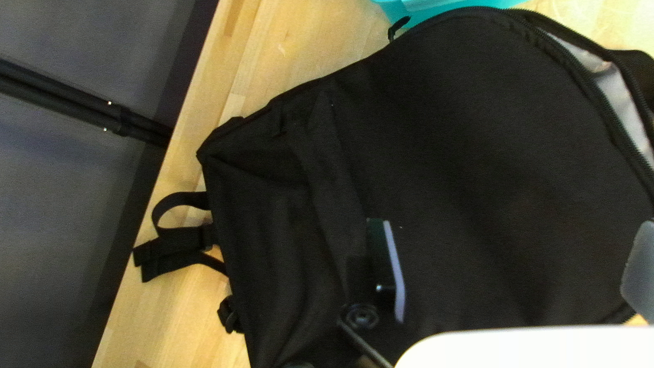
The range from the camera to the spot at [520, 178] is 32.8 centimetres.
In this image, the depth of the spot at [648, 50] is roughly 38.7 centimetres.
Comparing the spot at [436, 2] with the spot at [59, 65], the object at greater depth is the spot at [59, 65].
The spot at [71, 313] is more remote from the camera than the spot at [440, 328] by 37.3 centimetres.
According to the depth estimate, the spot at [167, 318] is 55.9 centimetres from the camera.
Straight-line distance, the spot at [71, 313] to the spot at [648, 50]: 83.5 centimetres.
